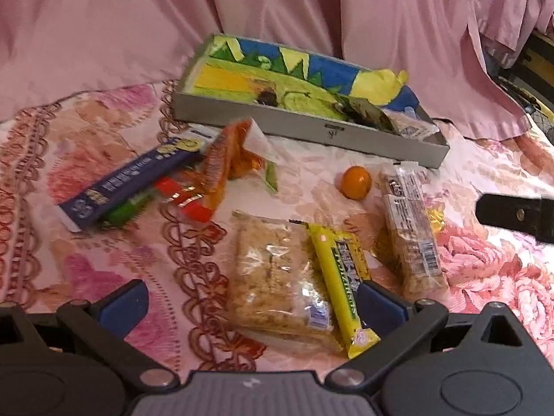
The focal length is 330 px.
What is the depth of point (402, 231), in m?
0.257
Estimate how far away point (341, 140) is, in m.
0.371
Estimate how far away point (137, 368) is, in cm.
6.0
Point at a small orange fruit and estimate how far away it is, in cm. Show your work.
Pixel: (356, 183)
Edges: (342, 176), (369, 189)
Size in the image = √((369 - 342)² + (189 - 176)²) = 30 px
True size ≈ 3.1 cm
Distance from the camera = focal length × true size / size in the image = 330 × 3.1 / 30 = 34.1 cm
